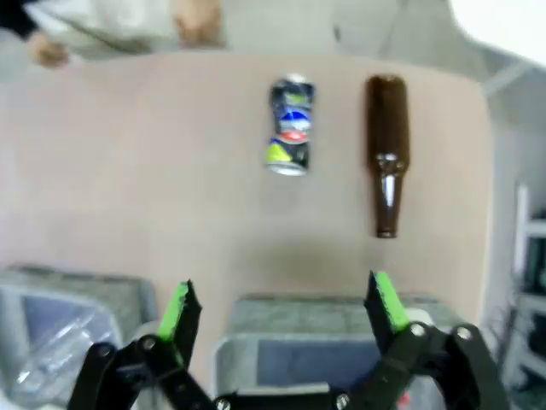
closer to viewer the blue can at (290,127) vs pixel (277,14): the blue can at (290,127)
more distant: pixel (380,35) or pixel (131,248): pixel (380,35)
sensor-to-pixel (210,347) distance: 37.2 centimetres
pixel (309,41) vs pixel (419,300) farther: pixel (309,41)
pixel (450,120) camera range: 36.8 centimetres
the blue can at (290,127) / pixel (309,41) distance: 114.2 centimetres
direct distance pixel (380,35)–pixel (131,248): 141.2 centimetres
